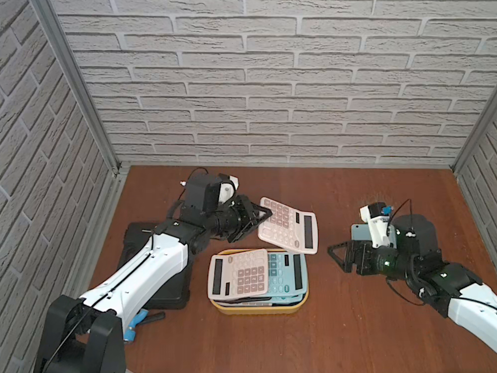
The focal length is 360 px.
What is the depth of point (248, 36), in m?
0.92
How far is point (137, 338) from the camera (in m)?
0.86
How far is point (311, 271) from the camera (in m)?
0.97
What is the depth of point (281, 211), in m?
0.86
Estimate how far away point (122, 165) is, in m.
1.26
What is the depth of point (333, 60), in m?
0.97
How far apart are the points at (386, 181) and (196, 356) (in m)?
0.79
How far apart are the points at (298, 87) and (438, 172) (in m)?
0.58
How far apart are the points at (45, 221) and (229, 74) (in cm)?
61.1
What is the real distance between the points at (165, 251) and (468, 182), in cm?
107.4
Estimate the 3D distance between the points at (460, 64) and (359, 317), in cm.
73.5
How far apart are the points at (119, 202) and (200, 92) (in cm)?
42.9
